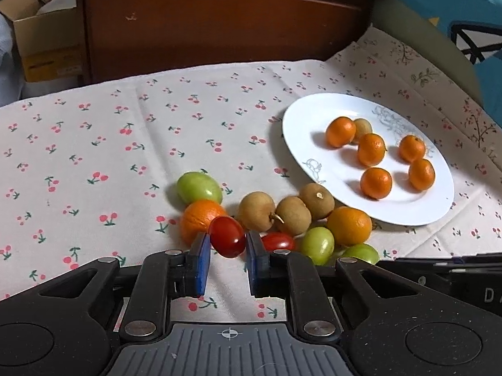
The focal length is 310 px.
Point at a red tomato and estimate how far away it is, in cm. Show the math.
Position in the image: (227, 236)
Opposite edges: (222, 215), (232, 258)
Span in pixels = √((232 - 222)² + (258 - 215)²) = 44 px
True span ≈ 2.2 cm
Distance from the camera = focal length × true span / span in pixels = 310 × 2.2 / 44 = 15.5 cm
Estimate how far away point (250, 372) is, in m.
0.048
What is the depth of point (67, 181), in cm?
23.3
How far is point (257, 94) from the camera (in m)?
0.369
